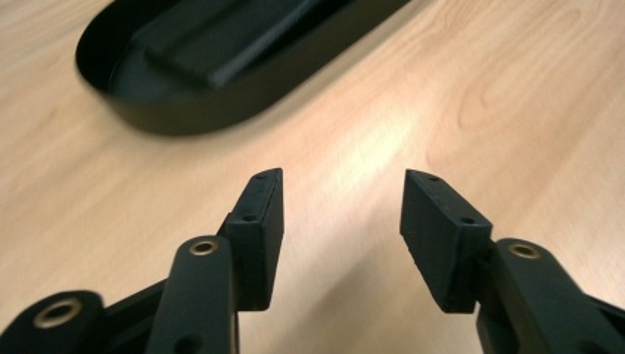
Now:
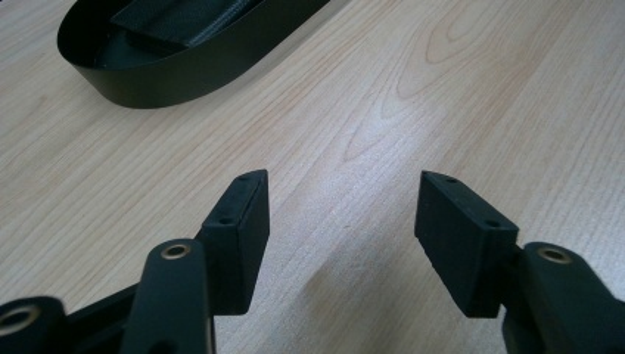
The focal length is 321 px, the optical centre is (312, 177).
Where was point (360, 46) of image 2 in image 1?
[391, 97]
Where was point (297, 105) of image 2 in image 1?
[321, 156]
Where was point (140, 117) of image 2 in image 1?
[156, 146]
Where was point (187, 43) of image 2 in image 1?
[212, 74]
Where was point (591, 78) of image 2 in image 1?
out of view
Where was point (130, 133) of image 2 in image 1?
[144, 163]
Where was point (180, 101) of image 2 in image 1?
[199, 134]
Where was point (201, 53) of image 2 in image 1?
[227, 92]
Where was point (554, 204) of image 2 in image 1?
hidden
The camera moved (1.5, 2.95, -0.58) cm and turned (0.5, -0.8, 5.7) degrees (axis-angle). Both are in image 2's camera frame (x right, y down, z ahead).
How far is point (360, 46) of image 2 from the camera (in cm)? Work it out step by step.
In image 1: (391, 97)
Lens distortion: small
Corrected for the turn = (391, 97) rotated by (-0.5, 0.8, -5.7) degrees = (387, 92)
Disparity in y = 92 - 46 = 46 px
Pixels from centre = 92 - 177 = -85 px
Depth = (focal length * move down - pixels from centre * move ahead) / disparity = (321 * 2.95 - (-85) * (-0.58)) / 46 = (946.95 - 49.3) / 46 = 897.65 / 46 = 19.5 cm
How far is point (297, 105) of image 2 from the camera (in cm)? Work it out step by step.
In image 1: (321, 156)
Lens distortion: small
Corrected for the turn = (321, 156) rotated by (-0.5, 0.8, -5.7) degrees = (323, 158)
Disparity in y = 158 - 105 = 53 px
Pixels from centre = 158 - 177 = -19 px
Depth = (focal length * move down - pixels from centre * move ahead) / disparity = (321 * 2.95 - (-19) * (-0.58)) / 53 = (946.95 - 11.02) / 53 = 935.93 / 53 = 17.7 cm
